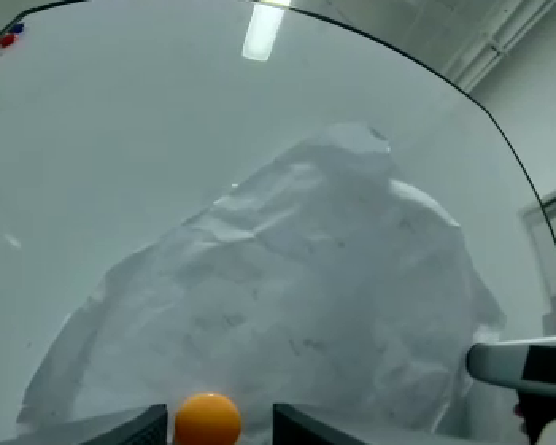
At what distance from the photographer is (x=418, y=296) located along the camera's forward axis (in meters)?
0.143

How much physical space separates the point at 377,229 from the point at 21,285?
20.6 centimetres

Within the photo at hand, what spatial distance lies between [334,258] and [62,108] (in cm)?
22.5

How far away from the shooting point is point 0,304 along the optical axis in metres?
0.066

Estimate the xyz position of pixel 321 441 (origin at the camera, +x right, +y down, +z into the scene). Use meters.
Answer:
(0.016, 0.060, 0.052)

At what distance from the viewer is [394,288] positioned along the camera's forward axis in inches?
5.53

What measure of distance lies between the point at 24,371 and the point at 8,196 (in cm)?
11.0

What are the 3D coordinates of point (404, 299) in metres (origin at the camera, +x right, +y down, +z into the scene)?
(0.079, 0.043, 0.139)

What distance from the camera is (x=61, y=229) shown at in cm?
9.9

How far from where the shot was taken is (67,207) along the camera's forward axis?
4.18 inches

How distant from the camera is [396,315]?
13.5cm

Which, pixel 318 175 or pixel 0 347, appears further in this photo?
pixel 318 175

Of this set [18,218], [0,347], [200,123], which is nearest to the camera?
[0,347]

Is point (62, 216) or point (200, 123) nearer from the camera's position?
point (62, 216)

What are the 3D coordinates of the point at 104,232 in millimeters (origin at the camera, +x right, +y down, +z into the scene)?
(-91, 1, 107)

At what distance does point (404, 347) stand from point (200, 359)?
0.391 feet

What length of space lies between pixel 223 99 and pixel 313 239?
13.8cm

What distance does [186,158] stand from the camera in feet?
0.490

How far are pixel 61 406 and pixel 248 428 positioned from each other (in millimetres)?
91

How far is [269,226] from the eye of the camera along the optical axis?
13.7 centimetres

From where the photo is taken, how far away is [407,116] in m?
0.309

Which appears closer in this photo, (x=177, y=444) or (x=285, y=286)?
(x=177, y=444)

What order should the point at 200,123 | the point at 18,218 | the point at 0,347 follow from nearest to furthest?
the point at 0,347, the point at 18,218, the point at 200,123
